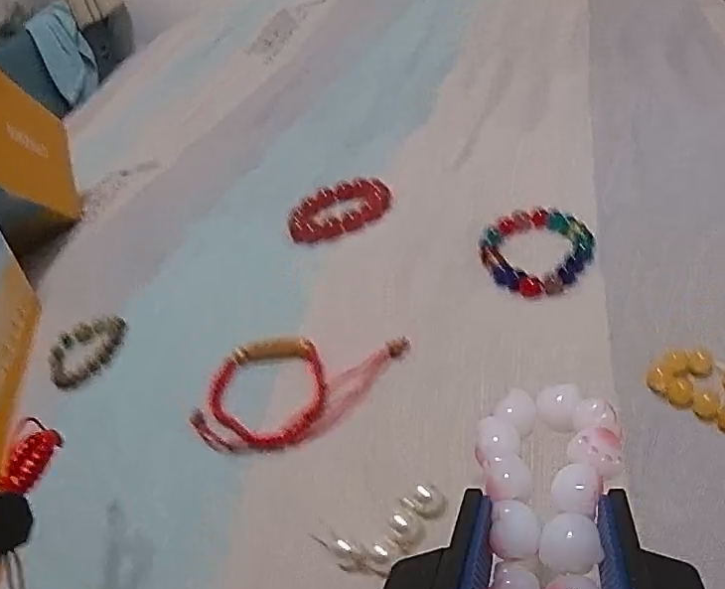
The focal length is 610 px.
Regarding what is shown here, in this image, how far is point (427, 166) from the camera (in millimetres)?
427

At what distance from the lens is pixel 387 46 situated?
0.76m

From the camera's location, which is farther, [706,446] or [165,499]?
[165,499]

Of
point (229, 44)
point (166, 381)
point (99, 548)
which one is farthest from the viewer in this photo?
point (229, 44)

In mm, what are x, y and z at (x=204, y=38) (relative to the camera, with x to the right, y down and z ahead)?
(-349, -509, 1141)

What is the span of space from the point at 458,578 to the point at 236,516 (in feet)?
0.54

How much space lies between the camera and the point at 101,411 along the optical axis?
315 millimetres

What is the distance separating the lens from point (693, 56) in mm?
503

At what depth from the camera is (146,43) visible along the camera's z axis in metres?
1.37

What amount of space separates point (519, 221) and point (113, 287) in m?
0.30

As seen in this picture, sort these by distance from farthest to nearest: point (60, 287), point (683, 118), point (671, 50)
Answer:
1. point (671, 50)
2. point (60, 287)
3. point (683, 118)

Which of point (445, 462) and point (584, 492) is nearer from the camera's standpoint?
point (584, 492)

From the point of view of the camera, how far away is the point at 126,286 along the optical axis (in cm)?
42.6

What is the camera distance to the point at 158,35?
1352 mm

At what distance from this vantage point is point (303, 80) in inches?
29.57

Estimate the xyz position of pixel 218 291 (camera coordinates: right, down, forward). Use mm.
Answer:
(-89, -3, 369)

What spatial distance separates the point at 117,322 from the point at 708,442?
13.40 inches

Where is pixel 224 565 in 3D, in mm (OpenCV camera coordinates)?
(-58, 98, 213)

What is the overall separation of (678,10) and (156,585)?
2.600 ft

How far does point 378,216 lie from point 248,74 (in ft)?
2.04

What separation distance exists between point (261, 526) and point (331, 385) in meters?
0.07

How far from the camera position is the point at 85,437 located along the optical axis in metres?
0.30

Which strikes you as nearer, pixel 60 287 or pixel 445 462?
pixel 445 462
